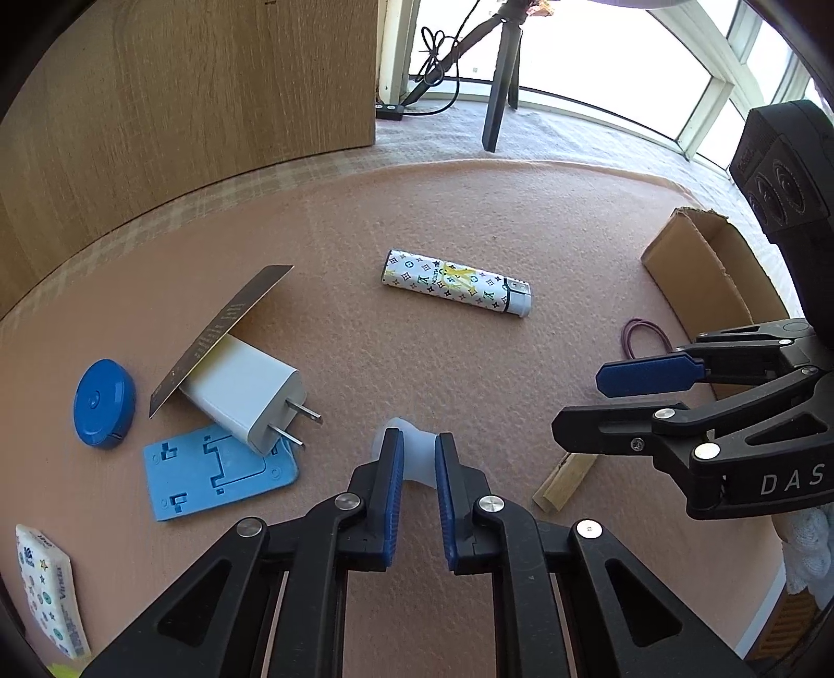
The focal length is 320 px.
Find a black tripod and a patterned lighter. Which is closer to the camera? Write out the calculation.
Black tripod: pixel (502, 85), depth: about 22.1 cm
Patterned lighter: pixel (409, 271), depth: about 16.1 cm
Depths: 16.1 < 22.1
Closer: patterned lighter
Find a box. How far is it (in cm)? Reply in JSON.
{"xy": [687, 271], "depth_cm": 17.3}
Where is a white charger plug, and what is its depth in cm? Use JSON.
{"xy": [253, 394], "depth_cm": 10.7}
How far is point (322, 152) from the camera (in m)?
0.225
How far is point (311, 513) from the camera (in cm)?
6.9
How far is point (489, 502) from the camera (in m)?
0.075
